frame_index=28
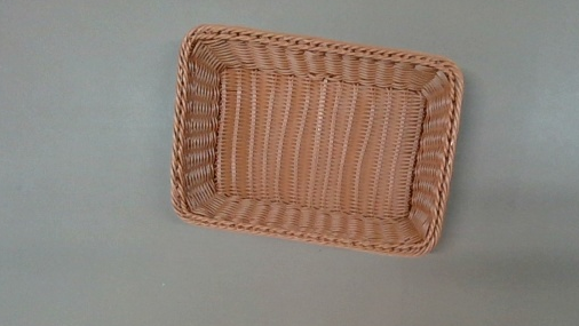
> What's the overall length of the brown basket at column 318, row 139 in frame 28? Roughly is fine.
About 35 centimeters.
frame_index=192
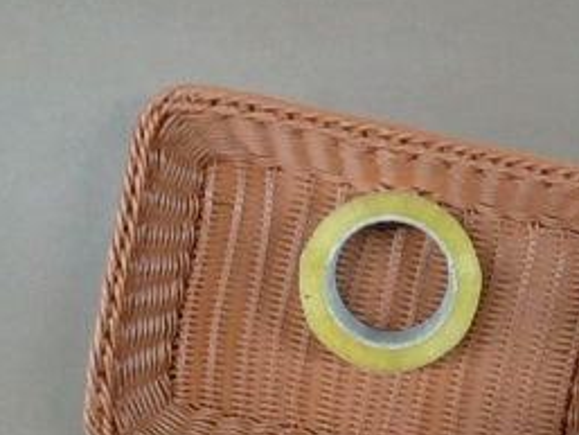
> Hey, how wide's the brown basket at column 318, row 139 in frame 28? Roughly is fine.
About 24 centimeters.
